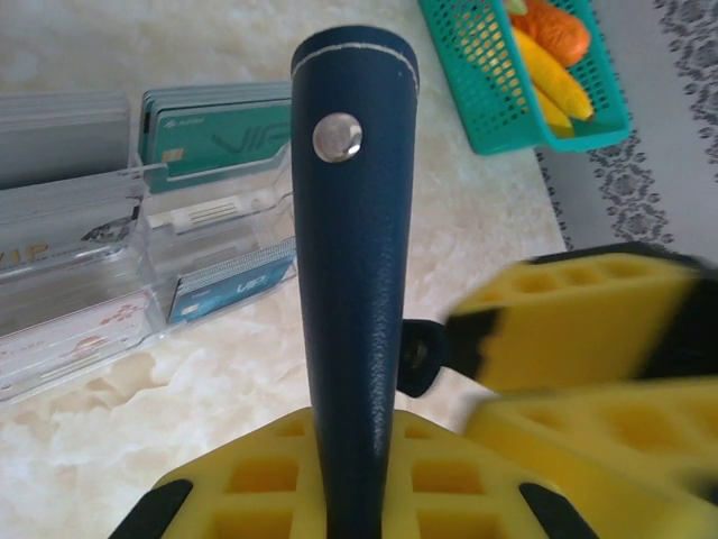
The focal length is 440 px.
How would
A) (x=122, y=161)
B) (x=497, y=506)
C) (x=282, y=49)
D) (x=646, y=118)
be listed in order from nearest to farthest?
(x=497, y=506) → (x=122, y=161) → (x=282, y=49) → (x=646, y=118)

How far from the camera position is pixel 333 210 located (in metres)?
0.057

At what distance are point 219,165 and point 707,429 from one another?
0.782 ft

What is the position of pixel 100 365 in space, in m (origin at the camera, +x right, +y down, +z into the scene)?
(-0.151, 0.055, 0.263)

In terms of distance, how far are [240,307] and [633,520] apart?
285 millimetres

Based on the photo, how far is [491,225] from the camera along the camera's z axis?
1.763ft

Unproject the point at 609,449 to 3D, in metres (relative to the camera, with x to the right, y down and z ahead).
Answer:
(0.041, 0.028, 0.069)

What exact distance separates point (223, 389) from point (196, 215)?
0.402 feet

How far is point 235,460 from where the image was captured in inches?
2.79

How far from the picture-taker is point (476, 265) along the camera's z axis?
0.502 m

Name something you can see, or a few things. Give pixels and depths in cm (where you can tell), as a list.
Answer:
- clear tray (112, 181)
- card holder (163, 253): 27.8 cm

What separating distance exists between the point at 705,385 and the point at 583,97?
568 millimetres

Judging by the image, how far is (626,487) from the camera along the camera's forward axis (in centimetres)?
6.3

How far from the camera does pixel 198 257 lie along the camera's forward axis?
295 mm

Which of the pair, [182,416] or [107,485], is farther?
[182,416]

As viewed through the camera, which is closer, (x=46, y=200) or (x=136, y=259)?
(x=46, y=200)

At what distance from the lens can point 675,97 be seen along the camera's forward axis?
57.4 centimetres

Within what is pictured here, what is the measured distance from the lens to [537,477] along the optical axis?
65mm
